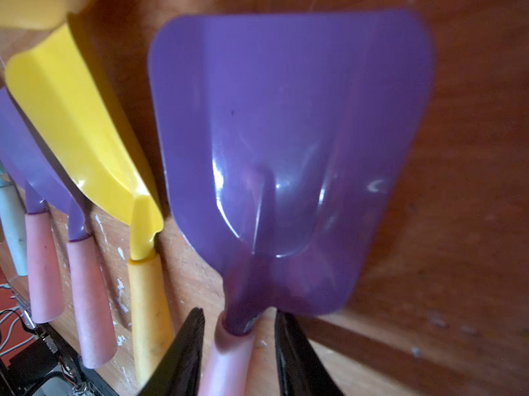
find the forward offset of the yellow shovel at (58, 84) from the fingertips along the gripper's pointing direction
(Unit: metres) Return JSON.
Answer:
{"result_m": 0.044}
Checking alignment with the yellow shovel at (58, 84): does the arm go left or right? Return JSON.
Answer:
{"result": "left"}
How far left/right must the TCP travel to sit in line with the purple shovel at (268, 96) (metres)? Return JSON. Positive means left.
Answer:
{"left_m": -0.007}
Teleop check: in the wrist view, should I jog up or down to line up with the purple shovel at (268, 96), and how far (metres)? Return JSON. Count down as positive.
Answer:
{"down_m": -0.083}
